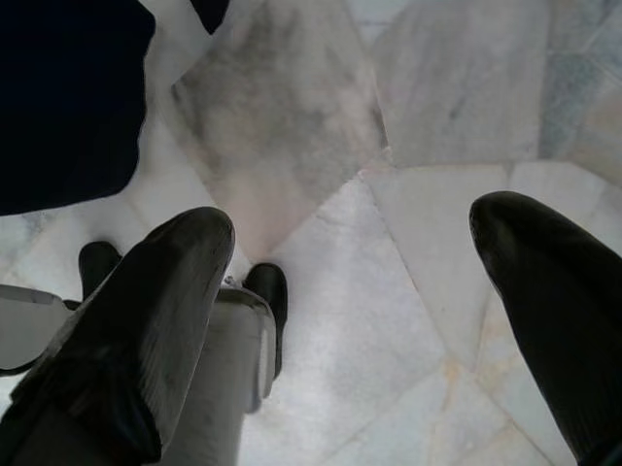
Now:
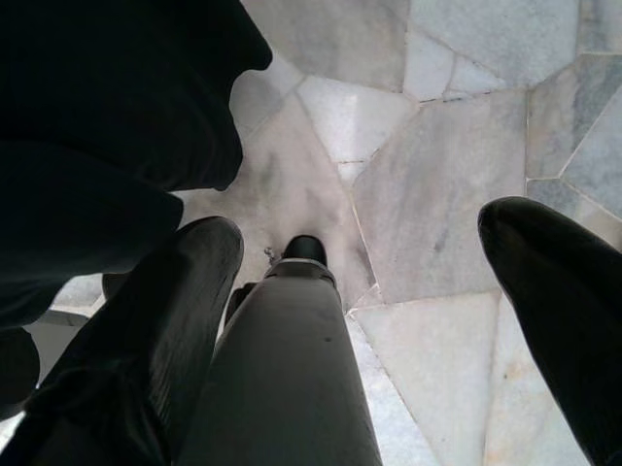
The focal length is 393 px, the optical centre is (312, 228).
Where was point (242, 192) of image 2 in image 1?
[262, 46]
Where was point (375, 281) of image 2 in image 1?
[387, 143]
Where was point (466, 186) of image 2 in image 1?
[486, 55]
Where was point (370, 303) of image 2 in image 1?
[381, 165]
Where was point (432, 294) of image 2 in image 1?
[444, 162]
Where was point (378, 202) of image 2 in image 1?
[396, 65]
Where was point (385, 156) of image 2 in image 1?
[407, 19]
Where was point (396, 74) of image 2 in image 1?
out of view
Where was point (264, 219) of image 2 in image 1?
[283, 75]
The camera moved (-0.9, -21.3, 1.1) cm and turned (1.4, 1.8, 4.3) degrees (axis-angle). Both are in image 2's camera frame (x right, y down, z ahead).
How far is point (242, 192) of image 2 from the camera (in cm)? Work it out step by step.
Same point in image 1: (262, 46)
Lens distortion: small
Without the rotation = (262, 46) rotated by (-1.4, -1.8, -4.3) degrees = (237, 61)
Shift in y = 61 - 192 = -131 px
Pixels from centre = 61 - 228 = -167 px
Depth = (focal length × move down - pixels from centre × move ahead) / shift = (393 × (-21.3) - (-167) × 1.1) / (-131) = (-8370.9 - (-183.7)) / (-131) = -8187.2 / (-131) = 62.5 cm
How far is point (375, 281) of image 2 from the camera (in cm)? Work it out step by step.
Same point in image 1: (387, 143)
Lens distortion: small
Without the rotation = (387, 143) rotated by (-1.4, -1.8, -4.3) degrees = (368, 149)
Shift in y = 149 - 281 = -132 px
Pixels from centre = 149 - 228 = -79 px
Depth = (focal length × move down - pixels from centre × move ahead) / shift = (393 × (-21.3) - (-79) × 1.1) / (-132) = (-8370.9 - (-86.9)) / (-132) = -8284 / (-132) = 62.8 cm
